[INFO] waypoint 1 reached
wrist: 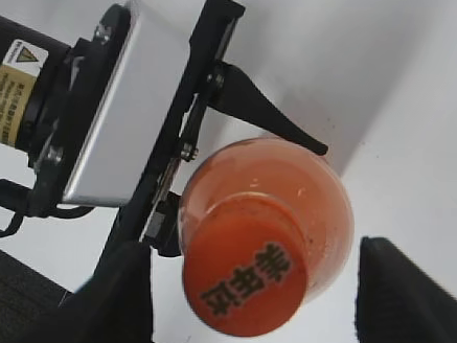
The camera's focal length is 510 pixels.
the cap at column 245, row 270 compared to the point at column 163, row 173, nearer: The cap at column 245, row 270.
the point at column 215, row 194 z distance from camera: 157 millimetres.
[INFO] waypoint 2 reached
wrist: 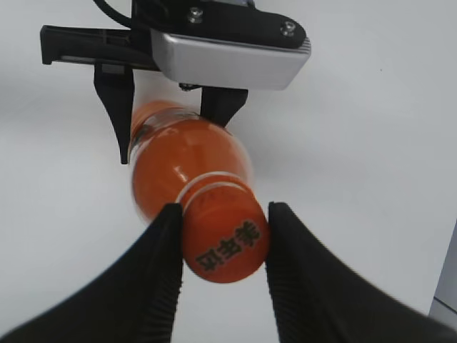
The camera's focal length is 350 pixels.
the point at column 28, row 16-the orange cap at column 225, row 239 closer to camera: The orange cap at column 225, row 239.
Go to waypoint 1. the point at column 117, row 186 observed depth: 182 millimetres.
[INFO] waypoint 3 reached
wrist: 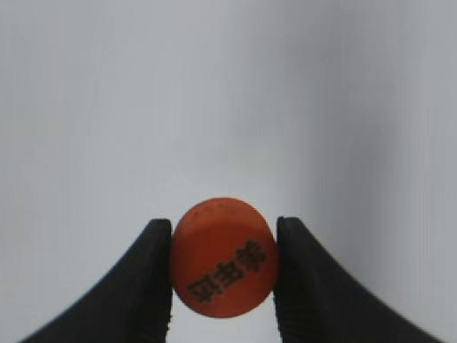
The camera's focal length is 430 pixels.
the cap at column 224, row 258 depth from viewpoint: 106 millimetres.
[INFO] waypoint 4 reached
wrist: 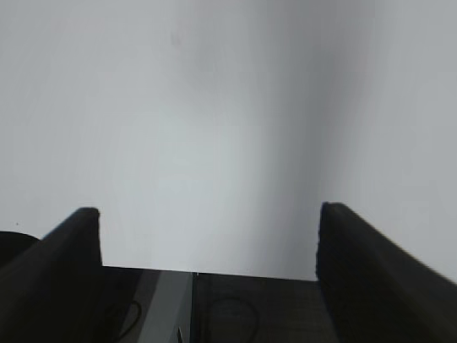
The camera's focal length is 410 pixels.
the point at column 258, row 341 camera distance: 1284 millimetres.
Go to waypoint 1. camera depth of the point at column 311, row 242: 135 millimetres.
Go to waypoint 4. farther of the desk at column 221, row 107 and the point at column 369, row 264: The desk at column 221, row 107.
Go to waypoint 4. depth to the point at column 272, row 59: 306 millimetres.
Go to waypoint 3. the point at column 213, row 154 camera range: 317 millimetres.
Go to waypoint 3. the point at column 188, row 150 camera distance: 319 millimetres.
